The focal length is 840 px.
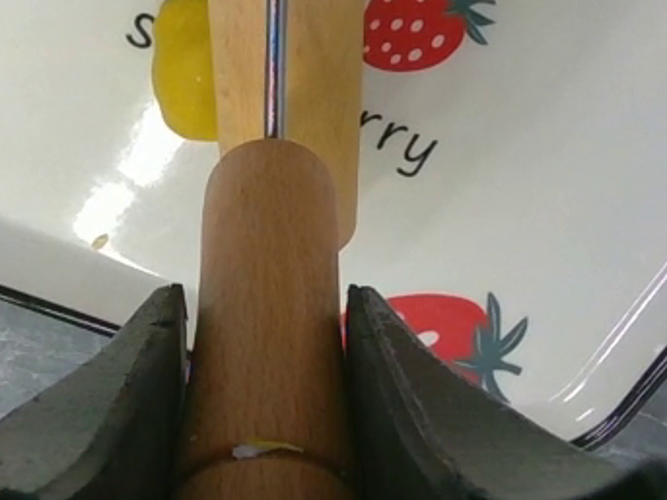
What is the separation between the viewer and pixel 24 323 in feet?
1.015

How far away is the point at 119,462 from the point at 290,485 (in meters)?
0.036

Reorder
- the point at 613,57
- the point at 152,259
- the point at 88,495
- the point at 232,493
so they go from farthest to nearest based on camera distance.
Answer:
the point at 152,259
the point at 613,57
the point at 232,493
the point at 88,495

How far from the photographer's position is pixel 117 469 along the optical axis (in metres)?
0.071

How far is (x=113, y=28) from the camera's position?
0.830 ft

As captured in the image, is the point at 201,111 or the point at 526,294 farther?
the point at 526,294

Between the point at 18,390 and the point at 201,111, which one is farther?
the point at 18,390

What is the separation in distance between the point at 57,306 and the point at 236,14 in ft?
0.461

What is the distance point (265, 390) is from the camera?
119mm

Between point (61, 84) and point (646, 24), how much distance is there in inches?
7.41

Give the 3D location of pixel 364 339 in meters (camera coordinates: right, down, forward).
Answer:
(0.004, 0.012, 0.117)

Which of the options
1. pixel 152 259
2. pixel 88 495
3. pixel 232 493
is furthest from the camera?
pixel 152 259

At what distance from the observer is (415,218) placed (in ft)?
0.985

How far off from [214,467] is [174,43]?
167mm

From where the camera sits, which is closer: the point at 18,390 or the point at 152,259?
the point at 152,259

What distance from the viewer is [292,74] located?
207 millimetres

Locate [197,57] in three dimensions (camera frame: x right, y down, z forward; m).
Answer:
(-0.041, -0.057, 0.244)

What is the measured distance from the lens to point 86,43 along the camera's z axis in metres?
0.254

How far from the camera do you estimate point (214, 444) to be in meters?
0.112

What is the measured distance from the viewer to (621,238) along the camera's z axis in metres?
0.313

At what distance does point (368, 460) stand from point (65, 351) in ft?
0.815

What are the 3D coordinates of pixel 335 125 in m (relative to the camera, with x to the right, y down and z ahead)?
(0.000, -0.033, 0.222)
